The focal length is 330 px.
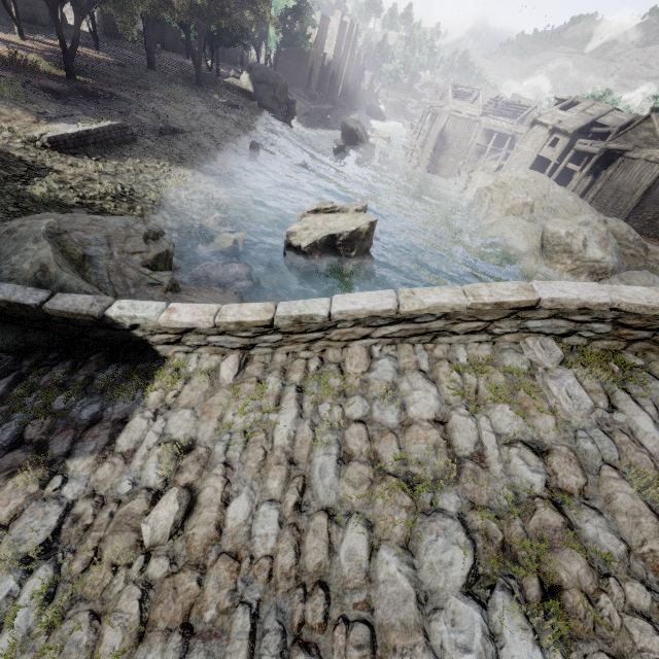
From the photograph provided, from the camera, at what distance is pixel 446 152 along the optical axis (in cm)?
5288

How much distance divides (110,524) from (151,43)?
109ft

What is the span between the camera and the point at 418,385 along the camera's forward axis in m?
3.53

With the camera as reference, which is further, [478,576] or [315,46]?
[315,46]

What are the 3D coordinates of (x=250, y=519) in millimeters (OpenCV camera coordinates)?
(-654, 1578, 2736)

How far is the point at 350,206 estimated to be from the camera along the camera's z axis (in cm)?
1315

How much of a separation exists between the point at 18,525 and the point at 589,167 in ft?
132

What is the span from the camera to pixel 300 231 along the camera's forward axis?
1070 cm

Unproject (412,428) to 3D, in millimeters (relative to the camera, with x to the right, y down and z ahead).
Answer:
(789, 946, 3137)

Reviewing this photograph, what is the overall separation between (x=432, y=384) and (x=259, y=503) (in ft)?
6.71

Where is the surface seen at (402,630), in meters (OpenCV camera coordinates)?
(0.45, 1.88, 2.06)

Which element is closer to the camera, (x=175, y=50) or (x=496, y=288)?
(x=496, y=288)

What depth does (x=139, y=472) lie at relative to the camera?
3.17m

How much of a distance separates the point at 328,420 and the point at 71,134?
12.6m

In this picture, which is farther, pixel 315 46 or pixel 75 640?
pixel 315 46

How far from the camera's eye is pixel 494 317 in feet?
11.9

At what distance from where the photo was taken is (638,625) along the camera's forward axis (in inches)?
77.6

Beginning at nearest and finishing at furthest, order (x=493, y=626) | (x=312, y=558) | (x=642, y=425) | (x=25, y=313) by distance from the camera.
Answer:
1. (x=493, y=626)
2. (x=312, y=558)
3. (x=642, y=425)
4. (x=25, y=313)

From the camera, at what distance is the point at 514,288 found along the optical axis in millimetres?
3547

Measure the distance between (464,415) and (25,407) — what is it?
4735 mm

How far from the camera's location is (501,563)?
7.44ft

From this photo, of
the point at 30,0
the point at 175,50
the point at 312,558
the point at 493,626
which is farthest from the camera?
the point at 175,50

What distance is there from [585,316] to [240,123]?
85.2ft
